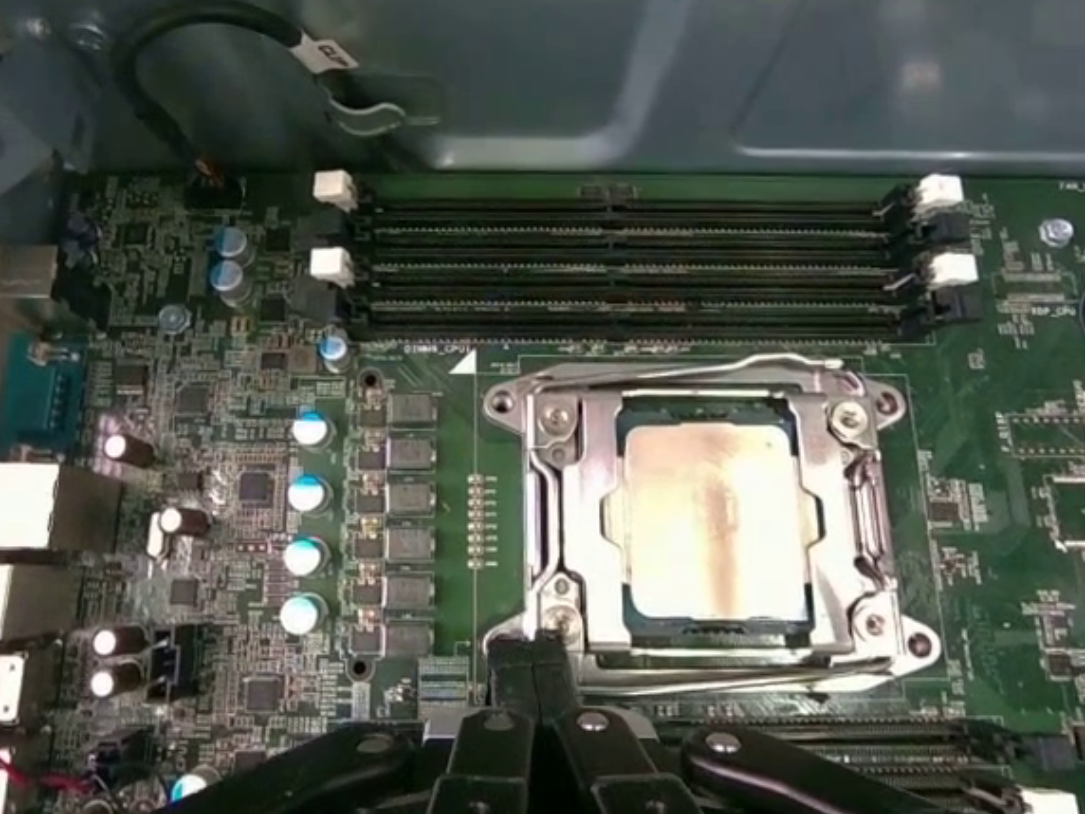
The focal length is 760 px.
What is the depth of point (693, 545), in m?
0.167
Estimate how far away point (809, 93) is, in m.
0.170
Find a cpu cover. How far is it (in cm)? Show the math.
Position in the image: (573, 482)
Opposite edges: (707, 366), (714, 688)
Apparent size = √((714 - 707)² + (688 - 366)²) = 322 px
True size ≈ 7.3 cm
Distance from the camera = focal length · true size / apparent size = 760 · 7.3 / 322 = 17.2 cm
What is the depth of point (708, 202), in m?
0.193
